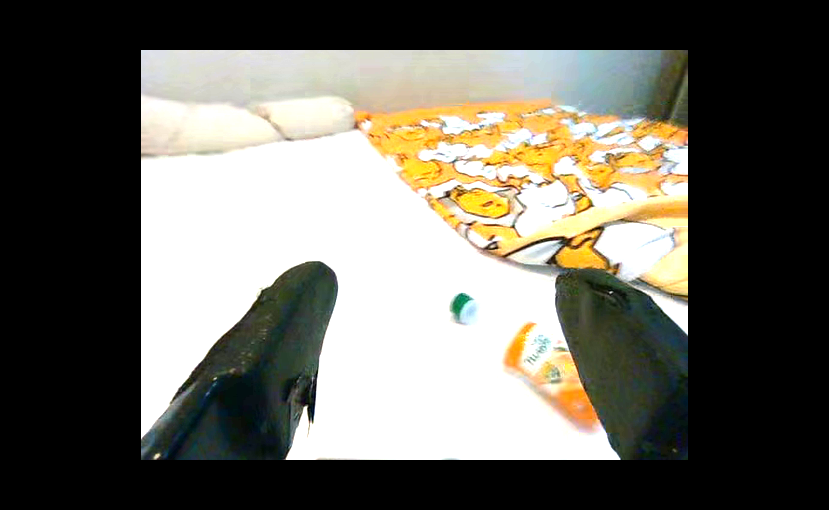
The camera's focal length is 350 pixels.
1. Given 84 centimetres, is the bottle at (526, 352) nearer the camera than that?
yep
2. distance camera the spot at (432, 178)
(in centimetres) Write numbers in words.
seventy-nine centimetres
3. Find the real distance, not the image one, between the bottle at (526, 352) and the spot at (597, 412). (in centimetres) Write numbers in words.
twenty-eight centimetres
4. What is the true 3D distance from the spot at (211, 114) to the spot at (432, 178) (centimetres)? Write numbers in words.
seventy-one centimetres
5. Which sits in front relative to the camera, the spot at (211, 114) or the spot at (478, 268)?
the spot at (478, 268)
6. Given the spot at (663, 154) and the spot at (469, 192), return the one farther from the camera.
the spot at (663, 154)
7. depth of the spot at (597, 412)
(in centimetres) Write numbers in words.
eight centimetres
